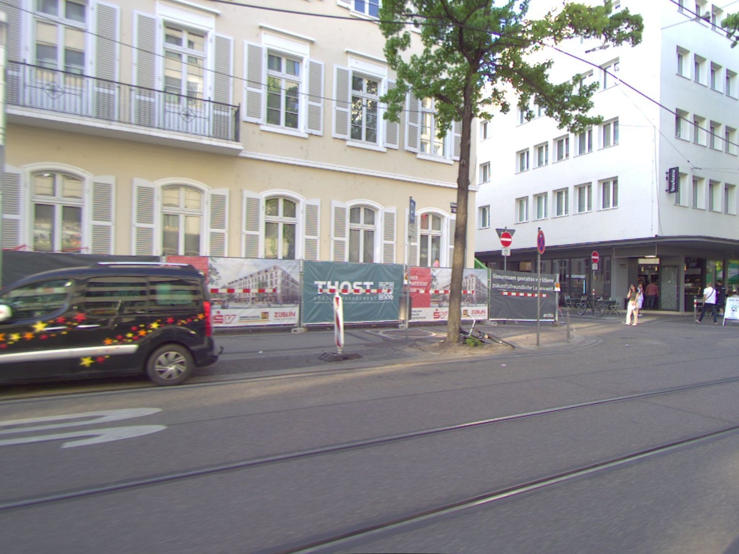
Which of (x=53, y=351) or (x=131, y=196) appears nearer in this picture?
(x=53, y=351)

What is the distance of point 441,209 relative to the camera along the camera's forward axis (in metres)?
16.2

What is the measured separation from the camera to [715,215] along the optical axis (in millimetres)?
24249

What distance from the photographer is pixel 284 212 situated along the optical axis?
13.9 metres

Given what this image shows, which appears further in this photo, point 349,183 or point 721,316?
point 721,316

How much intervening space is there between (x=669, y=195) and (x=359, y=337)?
65.0 ft

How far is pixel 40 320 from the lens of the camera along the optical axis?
6537 mm

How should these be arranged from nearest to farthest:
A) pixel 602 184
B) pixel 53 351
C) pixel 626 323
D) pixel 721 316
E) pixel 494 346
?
pixel 53 351 → pixel 494 346 → pixel 626 323 → pixel 721 316 → pixel 602 184

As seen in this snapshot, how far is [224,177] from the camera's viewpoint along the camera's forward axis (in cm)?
1292

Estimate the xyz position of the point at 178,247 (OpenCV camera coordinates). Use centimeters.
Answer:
(-510, -76, 1260)

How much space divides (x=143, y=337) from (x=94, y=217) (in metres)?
6.09

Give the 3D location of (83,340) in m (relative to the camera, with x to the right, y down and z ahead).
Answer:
(-4.04, 0.87, 6.74)

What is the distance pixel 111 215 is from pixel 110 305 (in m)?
5.79

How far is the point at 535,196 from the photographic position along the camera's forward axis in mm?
29475

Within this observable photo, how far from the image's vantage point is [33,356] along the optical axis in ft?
21.2

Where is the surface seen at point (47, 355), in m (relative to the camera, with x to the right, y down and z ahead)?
(-4.40, 1.04, 6.56)

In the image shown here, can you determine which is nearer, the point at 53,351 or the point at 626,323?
the point at 53,351

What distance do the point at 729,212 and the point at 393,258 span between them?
2228 cm

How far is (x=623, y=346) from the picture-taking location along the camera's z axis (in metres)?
11.1

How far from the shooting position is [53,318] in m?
6.60

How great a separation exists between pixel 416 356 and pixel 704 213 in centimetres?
2302

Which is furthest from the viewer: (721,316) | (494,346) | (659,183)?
(659,183)

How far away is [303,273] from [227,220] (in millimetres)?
2499
